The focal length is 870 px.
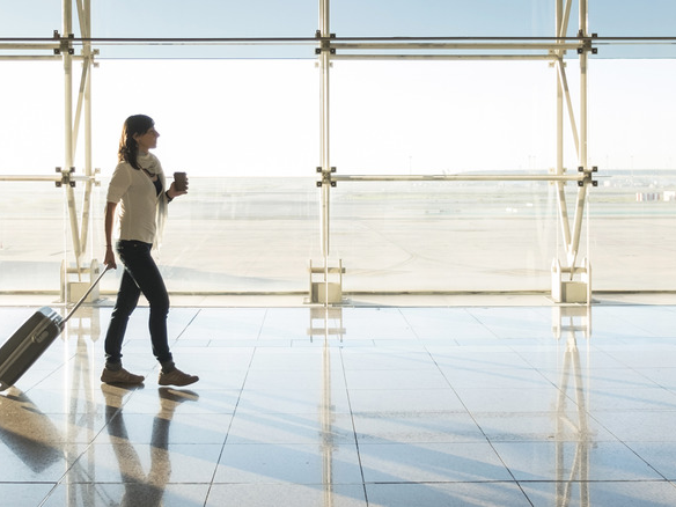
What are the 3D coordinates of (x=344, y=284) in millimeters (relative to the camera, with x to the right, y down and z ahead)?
(68, 333, 9477)

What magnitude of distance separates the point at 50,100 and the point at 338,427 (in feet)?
20.6

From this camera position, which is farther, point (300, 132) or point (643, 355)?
point (300, 132)

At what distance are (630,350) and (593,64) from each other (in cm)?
384

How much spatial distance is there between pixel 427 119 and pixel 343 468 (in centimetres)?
627

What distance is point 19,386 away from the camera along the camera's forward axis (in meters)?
4.90

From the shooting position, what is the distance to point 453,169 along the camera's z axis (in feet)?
29.5

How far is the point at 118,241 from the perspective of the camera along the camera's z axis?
4.91 meters

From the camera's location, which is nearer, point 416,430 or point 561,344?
point 416,430

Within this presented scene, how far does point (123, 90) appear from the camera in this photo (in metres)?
8.73

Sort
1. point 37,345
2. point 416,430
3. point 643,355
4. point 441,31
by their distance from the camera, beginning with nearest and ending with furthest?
1. point 416,430
2. point 37,345
3. point 643,355
4. point 441,31

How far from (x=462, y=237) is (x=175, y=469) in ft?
26.2

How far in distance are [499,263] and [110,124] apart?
15.9 feet

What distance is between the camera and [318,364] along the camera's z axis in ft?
18.2

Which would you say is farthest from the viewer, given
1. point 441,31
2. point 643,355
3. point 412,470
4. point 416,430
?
point 441,31

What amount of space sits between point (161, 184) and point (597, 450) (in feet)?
9.36

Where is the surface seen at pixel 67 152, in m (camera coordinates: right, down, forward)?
(-2.60, -0.98, 8.31)

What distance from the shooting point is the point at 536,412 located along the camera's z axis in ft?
14.3

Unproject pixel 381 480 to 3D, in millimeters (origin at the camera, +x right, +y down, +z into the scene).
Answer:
(162, 852, 3271)

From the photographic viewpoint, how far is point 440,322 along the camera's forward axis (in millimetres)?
7343

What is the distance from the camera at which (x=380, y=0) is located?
324 inches

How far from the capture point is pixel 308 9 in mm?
8261

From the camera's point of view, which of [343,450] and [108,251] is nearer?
[343,450]
